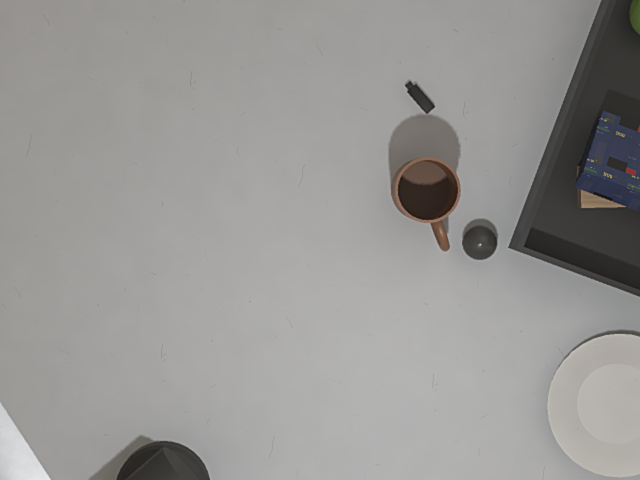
the ball at pixel (x=479, y=242) distance from viewpoint: 6.3 ft
sensor-to-pixel (x=418, y=435) distance: 6.4 ft
camera-to-plug at pixel (x=419, y=97) distance: 6.4 ft
est. distance the mug at pixel (x=427, y=193) to pixel (x=631, y=62): 0.9 ft
pixel (x=300, y=103) distance from lens: 6.4 ft
